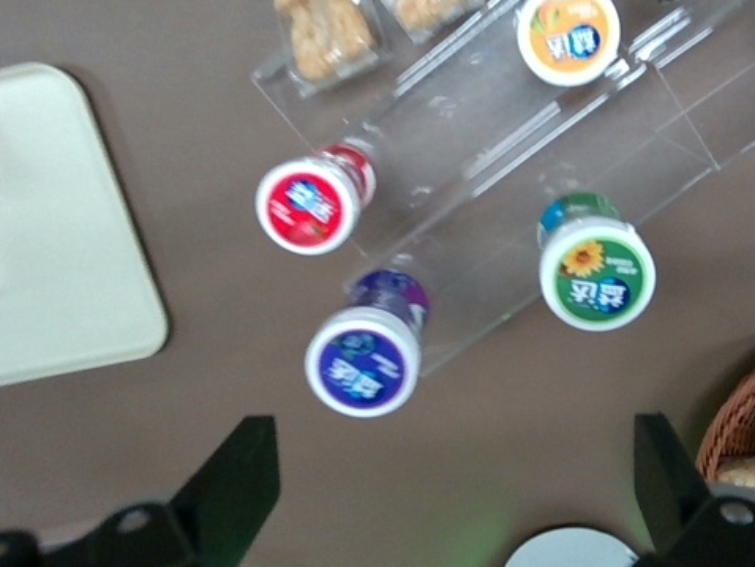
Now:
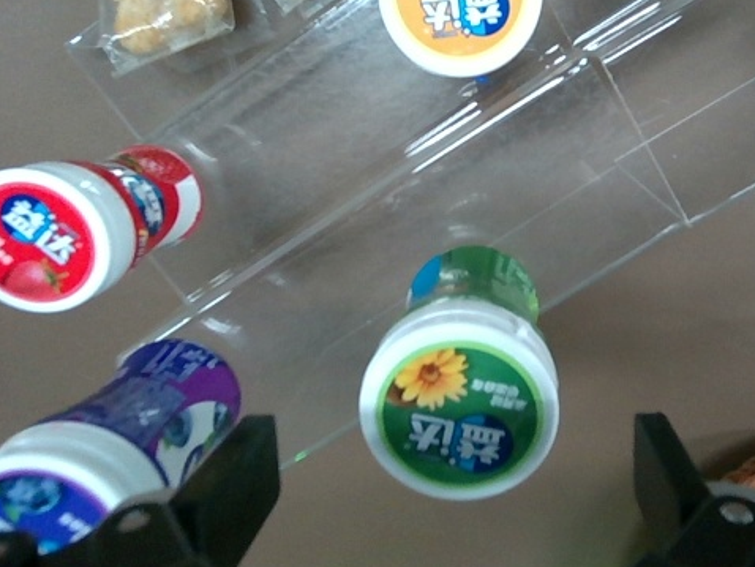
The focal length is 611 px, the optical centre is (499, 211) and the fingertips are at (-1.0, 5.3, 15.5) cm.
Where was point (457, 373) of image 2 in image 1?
[598, 255]
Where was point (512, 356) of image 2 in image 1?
[628, 243]
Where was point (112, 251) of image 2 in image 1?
[353, 212]
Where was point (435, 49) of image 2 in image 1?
[555, 69]
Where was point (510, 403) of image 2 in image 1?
[628, 270]
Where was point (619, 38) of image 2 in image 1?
[666, 50]
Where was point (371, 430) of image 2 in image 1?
[549, 292]
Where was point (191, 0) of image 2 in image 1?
[353, 40]
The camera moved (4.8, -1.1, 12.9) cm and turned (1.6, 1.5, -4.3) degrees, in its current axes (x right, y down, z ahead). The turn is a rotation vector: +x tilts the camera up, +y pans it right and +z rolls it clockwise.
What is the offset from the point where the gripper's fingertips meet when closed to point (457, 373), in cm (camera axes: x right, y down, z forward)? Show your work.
Same point in image 1: (598, 255)
Lens distortion: small
Without the rotation = (598, 255) rotated by (-1.6, -1.5, 4.3) degrees = (578, 279)
Disparity in x = 578 - 457 = 121 px
Pixels from centre = 578 - 499 = 79 px
Depth = (focal length * move right - pixels from centre * move ahead) / disparity = (611 * 4.8 - 79 * 12.9) / 121 = (2932.8 - 1019.1) / 121 = 1913.7 / 121 = 15.8 cm
Right of the camera = (x - centre x) * depth / focal length = (457 - 499) * 15.8 / 611 = -1.1 cm
Down from the camera = (y - centre y) * depth / focal length = (373 - 211) * 15.8 / 611 = 4.2 cm
From the fingertips = (right, down, depth) - fingertips = (-1.1, 4.2, 15.8) - (-1.0, 5.3, 15.5) = (-0.1, -1.1, 0.3) cm
Between the fingers? maybe
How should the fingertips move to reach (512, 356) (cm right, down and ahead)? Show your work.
Same point in image 1: (628, 243)
Lens distortion: small
Without the rotation = (628, 243) rotated by (-1.6, -1.5, 4.3) degrees = (608, 269)
Disparity in x = 608 - 512 = 96 px
Pixels from centre = 608 - 499 = 109 px
Depth = (focal length * move right - pixels from centre * move ahead) / disparity = (611 * 4.8 - 109 * 12.9) / 96 = (2932.8 - 1406.1) / 96 = 1526.7 / 96 = 15.9 cm
Right of the camera = (x - centre x) * depth / focal length = (512 - 499) * 15.9 / 611 = 0.3 cm
Down from the camera = (y - centre y) * depth / focal length = (356 - 211) * 15.9 / 611 = 3.8 cm
From the fingertips = (right, down, depth) - fingertips = (0.3, 3.8, 15.9) - (-1.0, 5.3, 15.5) = (1.3, -1.5, 0.4) cm
Between the fingers? maybe
